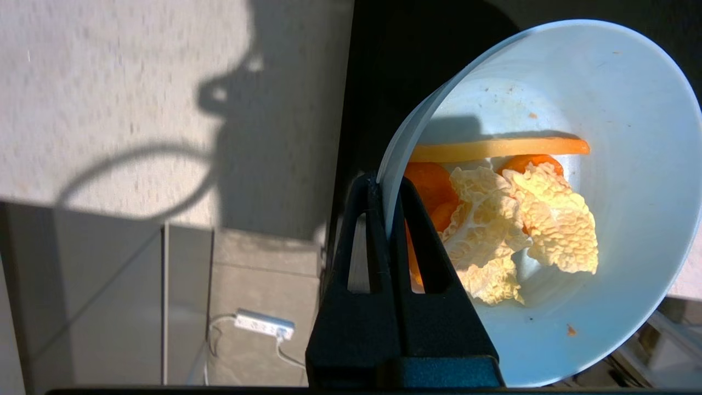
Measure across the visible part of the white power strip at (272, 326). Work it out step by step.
True span ≈ 21.2 cm
Edges: (236, 317), (293, 331)
Span in the image = √((293 − 236)² + (331 − 317)²) = 59 px
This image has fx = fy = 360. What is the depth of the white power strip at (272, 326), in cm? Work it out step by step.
Distance = focal length × true span ÷ span in the image = 360 × 21.2 ÷ 59 = 129.4 cm
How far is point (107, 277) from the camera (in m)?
0.49
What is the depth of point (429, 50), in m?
0.22
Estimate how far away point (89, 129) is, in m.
0.23
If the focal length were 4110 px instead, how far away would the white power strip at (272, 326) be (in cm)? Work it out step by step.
Distance = focal length × true span ÷ span in the image = 4110 × 21.2 ÷ 59 = 1476.8 cm
